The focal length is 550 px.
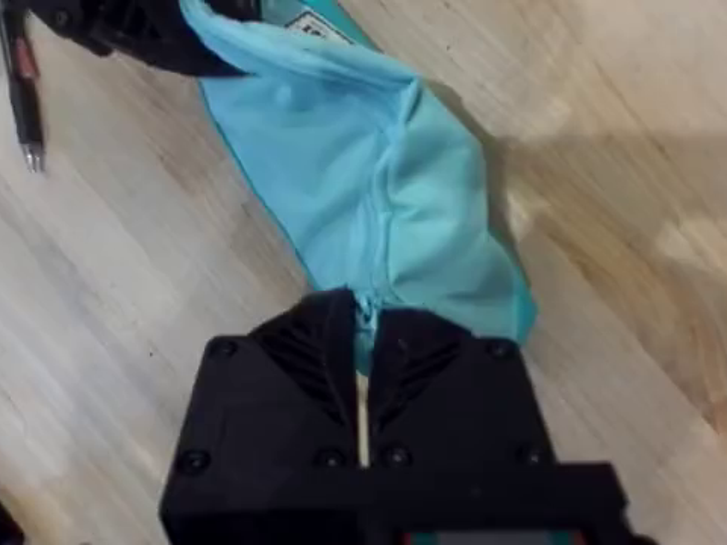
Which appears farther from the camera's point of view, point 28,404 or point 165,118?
point 28,404

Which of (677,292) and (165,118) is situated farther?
(165,118)

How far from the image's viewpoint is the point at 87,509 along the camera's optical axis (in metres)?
0.379

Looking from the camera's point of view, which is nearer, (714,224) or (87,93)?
(714,224)

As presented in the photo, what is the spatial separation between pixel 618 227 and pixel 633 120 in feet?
0.162

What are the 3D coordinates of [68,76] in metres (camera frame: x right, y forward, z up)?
(-0.172, 0.319, 0.115)

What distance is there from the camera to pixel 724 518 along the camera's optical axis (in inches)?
10.90

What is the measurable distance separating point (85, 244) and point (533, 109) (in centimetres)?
26.9

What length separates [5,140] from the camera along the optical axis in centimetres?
33.8

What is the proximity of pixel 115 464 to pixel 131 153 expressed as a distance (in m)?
0.203

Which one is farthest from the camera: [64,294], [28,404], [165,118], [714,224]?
[28,404]

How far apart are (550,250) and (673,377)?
3.33 inches

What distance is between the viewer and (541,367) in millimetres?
284

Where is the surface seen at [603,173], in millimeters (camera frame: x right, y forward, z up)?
(112, 260, 47)

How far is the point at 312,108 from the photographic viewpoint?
0.234 metres

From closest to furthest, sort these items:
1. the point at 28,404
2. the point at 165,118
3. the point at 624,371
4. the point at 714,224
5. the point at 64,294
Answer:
the point at 714,224 → the point at 624,371 → the point at 165,118 → the point at 64,294 → the point at 28,404

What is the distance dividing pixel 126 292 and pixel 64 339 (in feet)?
0.197

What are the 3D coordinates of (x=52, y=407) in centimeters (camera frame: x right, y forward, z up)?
(-20.8, 36.9, -9.1)

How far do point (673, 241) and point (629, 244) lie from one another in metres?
0.019

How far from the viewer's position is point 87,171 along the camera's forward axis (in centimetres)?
32.8

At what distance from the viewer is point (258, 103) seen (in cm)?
24.1

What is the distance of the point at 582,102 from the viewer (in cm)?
25.7

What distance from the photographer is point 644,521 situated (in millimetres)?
287
